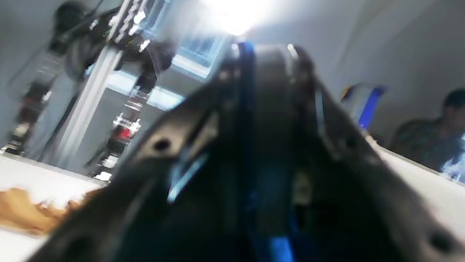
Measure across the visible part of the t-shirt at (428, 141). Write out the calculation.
Actual size ~ 34.7 cm
Edges: (399, 128), (458, 156)
Size in pixels = sqrt((458 - 399)**2 + (156 - 128)**2) = 65 px
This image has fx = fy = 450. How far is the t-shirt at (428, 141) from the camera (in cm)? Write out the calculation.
Depth = focal length * actual size / size in pixels = 450 * 34.7 / 65 = 240.2 cm
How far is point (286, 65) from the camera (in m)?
0.111
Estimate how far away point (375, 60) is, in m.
3.013
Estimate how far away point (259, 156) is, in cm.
9.8
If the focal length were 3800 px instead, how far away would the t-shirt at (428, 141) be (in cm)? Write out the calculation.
Depth = focal length * actual size / size in pixels = 3800 * 34.7 / 65 = 2028.6 cm
